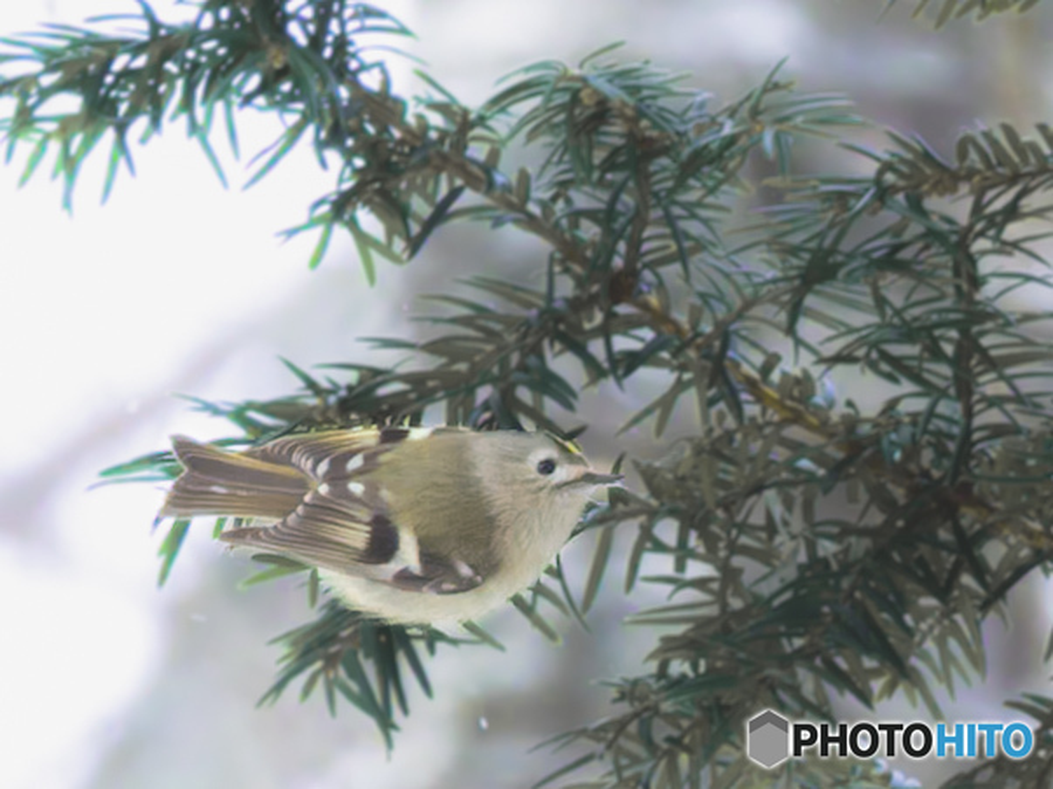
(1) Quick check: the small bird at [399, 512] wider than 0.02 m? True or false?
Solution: true
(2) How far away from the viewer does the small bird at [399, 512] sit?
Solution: 0.363 m
